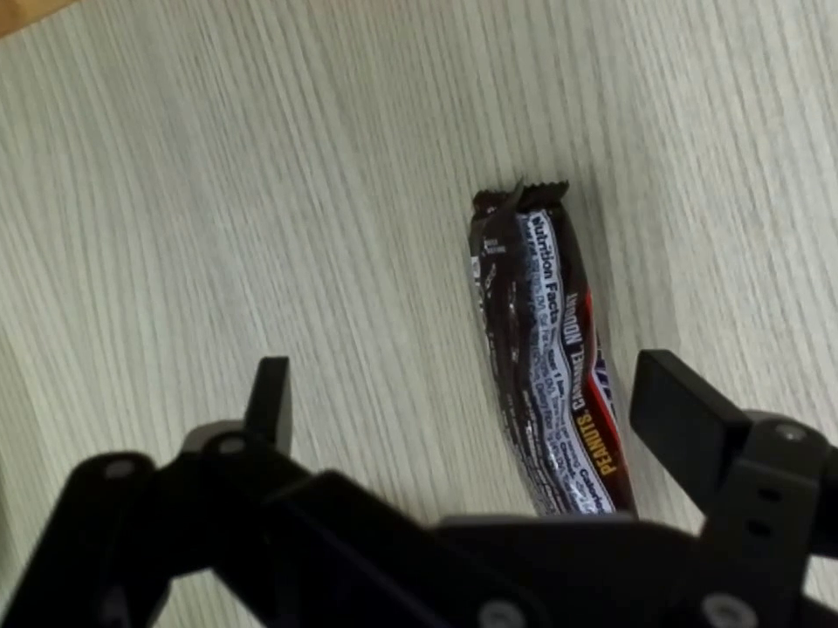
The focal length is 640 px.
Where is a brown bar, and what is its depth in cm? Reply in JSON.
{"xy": [552, 365], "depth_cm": 19.5}
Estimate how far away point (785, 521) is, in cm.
8.6
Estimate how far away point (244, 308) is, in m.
0.253
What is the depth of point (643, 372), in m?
0.153
